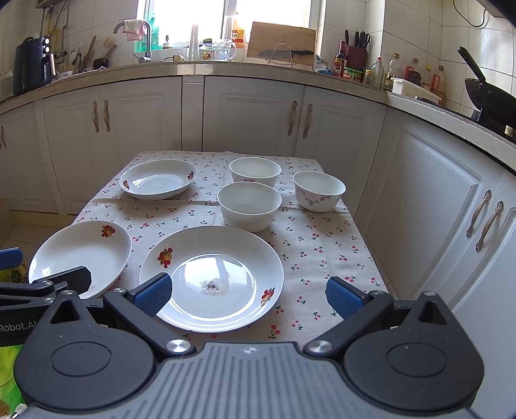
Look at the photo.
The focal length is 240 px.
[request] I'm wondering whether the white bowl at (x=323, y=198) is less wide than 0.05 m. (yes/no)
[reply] no
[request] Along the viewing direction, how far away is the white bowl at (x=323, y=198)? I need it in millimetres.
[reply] 433 mm
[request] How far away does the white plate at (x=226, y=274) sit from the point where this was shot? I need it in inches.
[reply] 12.6 in
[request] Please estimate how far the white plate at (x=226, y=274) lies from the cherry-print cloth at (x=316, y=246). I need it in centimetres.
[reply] 16.0 cm
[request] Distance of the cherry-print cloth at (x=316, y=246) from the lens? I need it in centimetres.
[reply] 38.9 cm
